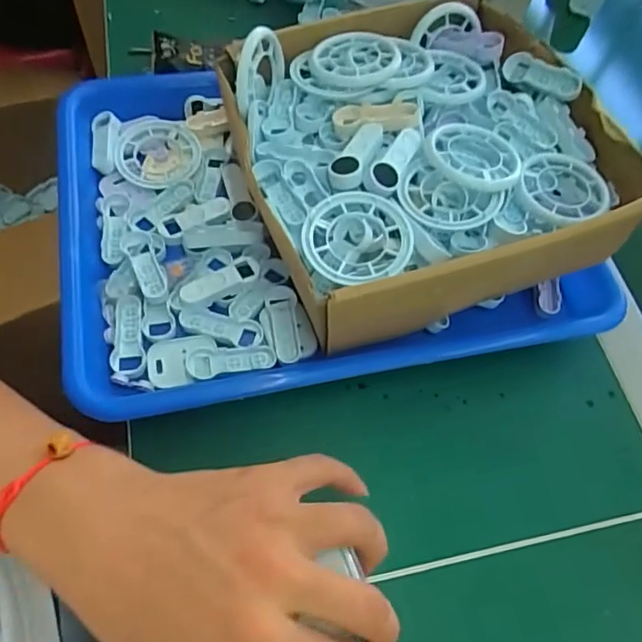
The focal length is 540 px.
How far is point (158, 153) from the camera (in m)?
0.376
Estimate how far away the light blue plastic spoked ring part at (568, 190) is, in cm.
31.4
